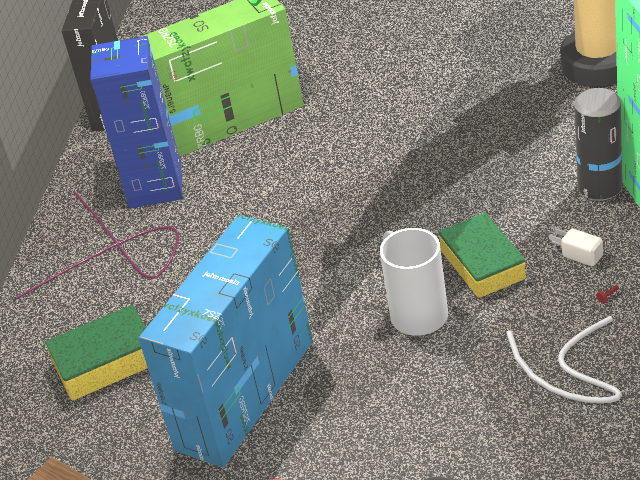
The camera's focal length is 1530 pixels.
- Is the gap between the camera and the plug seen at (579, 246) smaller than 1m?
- no
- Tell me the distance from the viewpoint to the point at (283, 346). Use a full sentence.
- Looking through the camera, the point at (283, 346) is about 1.66m away.
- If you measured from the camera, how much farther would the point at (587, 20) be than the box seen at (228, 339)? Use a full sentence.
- Measured from the camera, the point at (587, 20) sits behind the box seen at (228, 339) by 0.40m.
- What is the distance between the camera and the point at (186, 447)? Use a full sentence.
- The z-distance from the camera to the point at (186, 447) is 1.61m.
